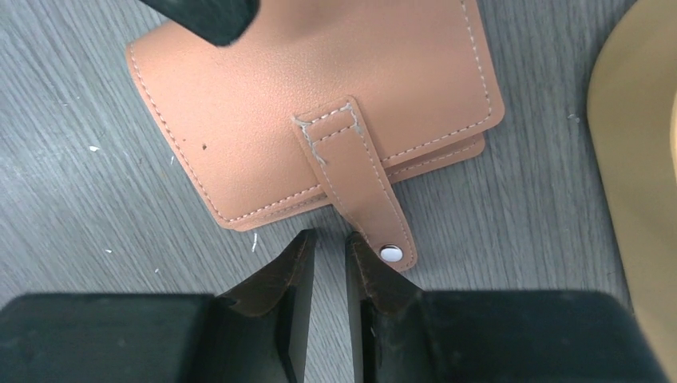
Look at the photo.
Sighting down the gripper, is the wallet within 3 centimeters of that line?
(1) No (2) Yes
(1) No
